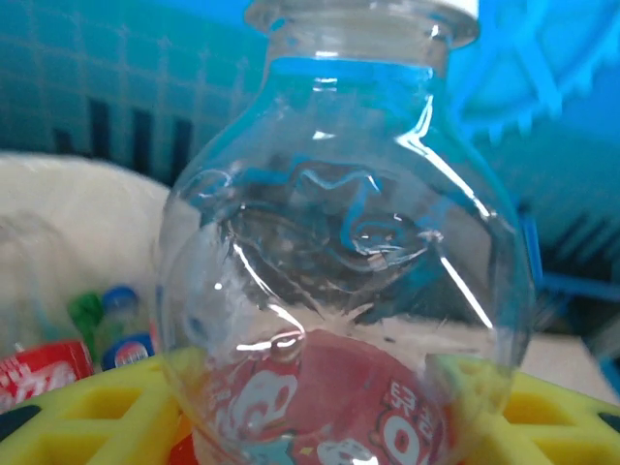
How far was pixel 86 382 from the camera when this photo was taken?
0.072m

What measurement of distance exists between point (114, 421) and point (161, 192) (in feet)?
0.905

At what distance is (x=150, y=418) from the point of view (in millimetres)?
62

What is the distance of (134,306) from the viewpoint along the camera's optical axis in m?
0.375

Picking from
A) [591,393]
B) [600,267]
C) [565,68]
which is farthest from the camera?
[591,393]

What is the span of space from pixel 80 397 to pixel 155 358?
0.67 inches

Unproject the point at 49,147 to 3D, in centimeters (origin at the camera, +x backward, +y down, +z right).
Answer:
(-41.7, -9.4, -29.1)

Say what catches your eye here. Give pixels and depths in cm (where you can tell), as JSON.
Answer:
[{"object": "clear held bottle", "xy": [349, 242]}, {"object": "bin", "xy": [67, 213], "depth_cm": 33.0}]

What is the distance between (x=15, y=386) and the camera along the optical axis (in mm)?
239

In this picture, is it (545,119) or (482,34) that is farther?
(545,119)

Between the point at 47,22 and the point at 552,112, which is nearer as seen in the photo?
the point at 47,22

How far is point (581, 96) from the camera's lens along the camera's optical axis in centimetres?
43.5

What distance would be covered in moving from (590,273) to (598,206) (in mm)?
168

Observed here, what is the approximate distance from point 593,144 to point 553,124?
0.246 ft

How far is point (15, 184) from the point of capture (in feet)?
0.977

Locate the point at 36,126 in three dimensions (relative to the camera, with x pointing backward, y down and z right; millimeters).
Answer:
(-400, -113, -294)

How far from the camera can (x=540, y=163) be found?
49.3 centimetres

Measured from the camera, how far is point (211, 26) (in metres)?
0.352
